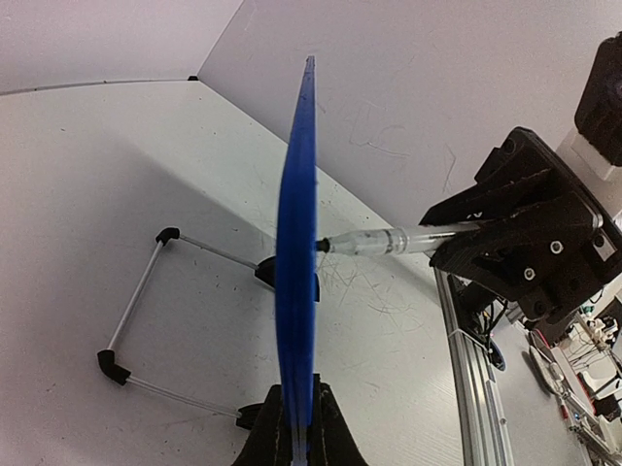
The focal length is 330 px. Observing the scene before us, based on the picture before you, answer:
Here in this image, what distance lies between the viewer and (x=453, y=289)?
63.2 centimetres

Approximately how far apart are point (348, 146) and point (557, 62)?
21.84 inches

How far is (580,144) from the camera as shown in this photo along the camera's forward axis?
0.391 ft

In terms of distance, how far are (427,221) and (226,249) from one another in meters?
0.25

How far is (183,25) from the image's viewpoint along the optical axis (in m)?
0.56

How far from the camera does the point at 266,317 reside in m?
0.30

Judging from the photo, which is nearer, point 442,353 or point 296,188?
point 296,188

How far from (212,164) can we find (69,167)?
0.21m

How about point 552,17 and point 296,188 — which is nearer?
point 296,188

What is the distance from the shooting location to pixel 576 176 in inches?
5.30

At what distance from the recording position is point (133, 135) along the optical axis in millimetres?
391

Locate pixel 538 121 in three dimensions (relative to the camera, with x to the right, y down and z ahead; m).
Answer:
(0.544, -0.242, 0.602)

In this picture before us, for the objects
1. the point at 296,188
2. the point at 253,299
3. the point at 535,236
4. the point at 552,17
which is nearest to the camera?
the point at 296,188

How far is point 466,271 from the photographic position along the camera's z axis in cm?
13.1

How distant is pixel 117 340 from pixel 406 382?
0.31 m

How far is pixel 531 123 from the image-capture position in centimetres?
61.0

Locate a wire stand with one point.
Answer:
(133, 300)

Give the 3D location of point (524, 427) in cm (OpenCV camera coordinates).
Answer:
(38.3, 34.7, 40.9)
